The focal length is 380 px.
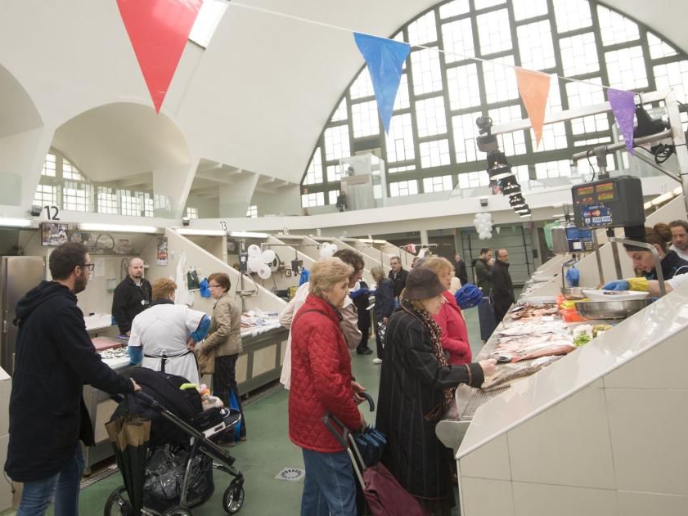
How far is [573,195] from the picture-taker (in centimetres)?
209

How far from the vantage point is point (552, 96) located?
15853mm

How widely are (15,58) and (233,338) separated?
28.7 feet

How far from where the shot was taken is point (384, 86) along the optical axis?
3179mm

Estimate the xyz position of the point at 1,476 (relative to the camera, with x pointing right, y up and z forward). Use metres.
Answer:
(-1.96, -1.25, 2.29)

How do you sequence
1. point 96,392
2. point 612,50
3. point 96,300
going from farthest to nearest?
point 612,50, point 96,300, point 96,392

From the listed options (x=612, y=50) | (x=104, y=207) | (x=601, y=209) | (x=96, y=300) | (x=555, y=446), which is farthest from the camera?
(x=612, y=50)

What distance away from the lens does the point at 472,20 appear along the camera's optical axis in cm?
1753

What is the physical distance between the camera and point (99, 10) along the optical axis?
8.59 m

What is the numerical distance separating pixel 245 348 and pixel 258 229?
36.1 ft

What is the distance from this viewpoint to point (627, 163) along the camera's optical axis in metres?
10.3

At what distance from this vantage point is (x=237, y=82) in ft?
43.1

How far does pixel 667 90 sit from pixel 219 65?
41.8 feet

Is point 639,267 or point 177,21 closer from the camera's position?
point 177,21

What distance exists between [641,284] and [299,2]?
14.6m

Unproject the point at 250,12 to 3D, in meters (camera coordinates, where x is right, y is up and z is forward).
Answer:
(-2.90, 7.72, 12.05)

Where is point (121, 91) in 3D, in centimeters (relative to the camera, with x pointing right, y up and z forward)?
(-588, 442, 1041)

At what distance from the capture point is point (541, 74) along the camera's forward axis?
3555 millimetres

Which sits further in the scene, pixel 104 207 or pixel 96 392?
pixel 104 207

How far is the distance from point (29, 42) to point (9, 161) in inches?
119

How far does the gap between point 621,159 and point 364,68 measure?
12.8 metres

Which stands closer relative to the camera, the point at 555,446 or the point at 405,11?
the point at 555,446

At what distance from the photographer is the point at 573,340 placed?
206 centimetres
